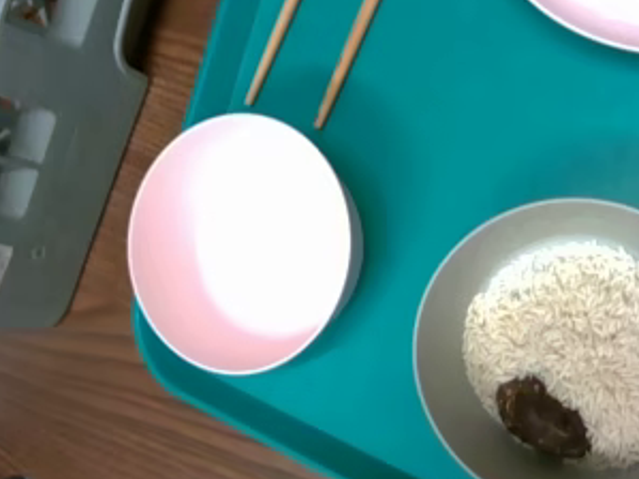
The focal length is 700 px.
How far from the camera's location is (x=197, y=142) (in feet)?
1.10

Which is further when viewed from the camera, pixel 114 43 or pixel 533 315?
pixel 114 43

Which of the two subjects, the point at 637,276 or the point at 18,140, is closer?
the point at 637,276

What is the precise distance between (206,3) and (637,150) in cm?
24.0

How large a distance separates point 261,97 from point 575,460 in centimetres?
23.2

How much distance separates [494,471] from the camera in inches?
10.75

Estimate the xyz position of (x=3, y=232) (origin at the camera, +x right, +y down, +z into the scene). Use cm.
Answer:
(-16.4, -0.4, 35.8)

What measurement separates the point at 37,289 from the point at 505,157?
10.56 inches

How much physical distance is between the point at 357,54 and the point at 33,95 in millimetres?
162

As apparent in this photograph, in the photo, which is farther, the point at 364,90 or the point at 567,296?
the point at 364,90

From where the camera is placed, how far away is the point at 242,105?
37.5cm

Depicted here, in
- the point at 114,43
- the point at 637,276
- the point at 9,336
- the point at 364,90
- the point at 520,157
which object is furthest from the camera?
the point at 9,336

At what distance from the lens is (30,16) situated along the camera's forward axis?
342 mm

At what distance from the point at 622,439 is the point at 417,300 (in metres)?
0.11

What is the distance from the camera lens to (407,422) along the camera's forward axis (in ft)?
1.08

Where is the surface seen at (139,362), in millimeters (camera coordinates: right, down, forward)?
(-105, 72, 400)

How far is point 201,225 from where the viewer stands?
0.36 m

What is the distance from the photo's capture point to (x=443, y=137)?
328mm

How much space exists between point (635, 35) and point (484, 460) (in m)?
0.18

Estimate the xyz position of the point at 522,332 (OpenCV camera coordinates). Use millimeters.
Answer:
(87, 40, 296)

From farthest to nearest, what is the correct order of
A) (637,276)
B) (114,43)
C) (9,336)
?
(9,336), (114,43), (637,276)

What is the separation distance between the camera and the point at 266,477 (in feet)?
1.19

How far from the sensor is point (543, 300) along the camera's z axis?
0.29m
